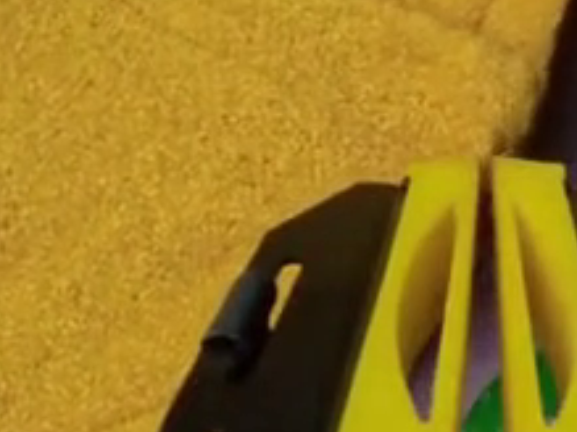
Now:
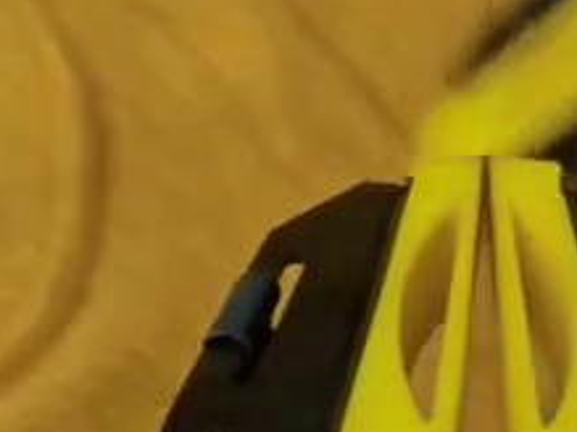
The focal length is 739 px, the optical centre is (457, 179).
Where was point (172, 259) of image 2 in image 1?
[23, 120]
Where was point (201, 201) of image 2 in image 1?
[51, 64]
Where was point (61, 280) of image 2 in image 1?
out of view
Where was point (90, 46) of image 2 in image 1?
out of view
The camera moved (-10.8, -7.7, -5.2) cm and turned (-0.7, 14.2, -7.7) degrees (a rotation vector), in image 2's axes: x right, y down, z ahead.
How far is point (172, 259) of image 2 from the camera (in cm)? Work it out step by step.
Match in image 1: (23, 120)
Lens distortion: too large to triangulate
Estimated depth ~ 24.8 cm
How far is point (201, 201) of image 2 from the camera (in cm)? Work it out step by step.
Match in image 1: (51, 64)
Lens distortion: too large to triangulate
Estimated depth ~ 25.6 cm
